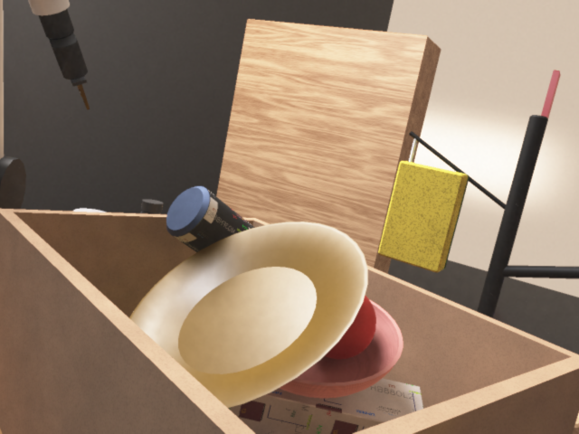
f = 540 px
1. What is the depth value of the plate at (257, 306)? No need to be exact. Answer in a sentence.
The z-distance from the camera to the plate at (257, 306) is 16 inches.
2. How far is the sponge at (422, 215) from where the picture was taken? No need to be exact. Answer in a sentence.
Along the camera's viewing axis, the sponge at (422, 215) is 23 inches out.
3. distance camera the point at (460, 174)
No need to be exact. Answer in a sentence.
By my estimate, the point at (460, 174) is 23 inches from the camera.
